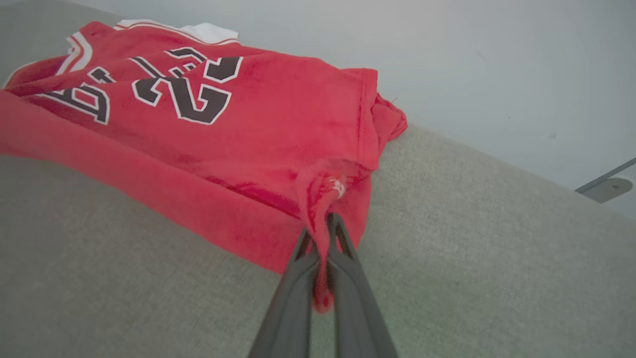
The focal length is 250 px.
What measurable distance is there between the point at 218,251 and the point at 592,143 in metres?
0.52

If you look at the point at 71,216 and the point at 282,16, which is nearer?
the point at 71,216

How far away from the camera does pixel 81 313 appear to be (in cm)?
15.8

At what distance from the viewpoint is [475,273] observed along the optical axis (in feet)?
0.64

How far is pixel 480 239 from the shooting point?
210 millimetres

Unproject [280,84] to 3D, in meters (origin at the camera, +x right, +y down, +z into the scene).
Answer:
(-0.036, -0.095, 0.246)

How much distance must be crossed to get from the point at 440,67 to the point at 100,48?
0.43 metres

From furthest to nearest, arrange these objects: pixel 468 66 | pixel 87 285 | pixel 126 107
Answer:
pixel 468 66
pixel 126 107
pixel 87 285

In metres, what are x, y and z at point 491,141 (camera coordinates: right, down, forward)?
(0.291, -0.062, 0.402)

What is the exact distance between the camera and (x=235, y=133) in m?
0.22

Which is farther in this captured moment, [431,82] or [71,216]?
[431,82]

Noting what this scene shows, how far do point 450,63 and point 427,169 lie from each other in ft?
0.61

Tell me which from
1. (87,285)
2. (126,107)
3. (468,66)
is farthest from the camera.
(468,66)

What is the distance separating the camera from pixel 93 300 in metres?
0.16

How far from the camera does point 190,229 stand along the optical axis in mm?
186

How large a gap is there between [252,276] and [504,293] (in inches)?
7.71

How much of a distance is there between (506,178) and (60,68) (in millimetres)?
489

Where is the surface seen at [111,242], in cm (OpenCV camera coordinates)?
(-15.4, 4.8, 18.1)

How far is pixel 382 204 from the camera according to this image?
8.51 inches

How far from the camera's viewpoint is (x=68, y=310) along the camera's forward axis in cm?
15.8

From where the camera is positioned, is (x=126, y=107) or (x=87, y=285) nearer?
(x=87, y=285)

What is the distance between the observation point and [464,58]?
0.32 metres

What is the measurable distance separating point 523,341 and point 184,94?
0.35 m
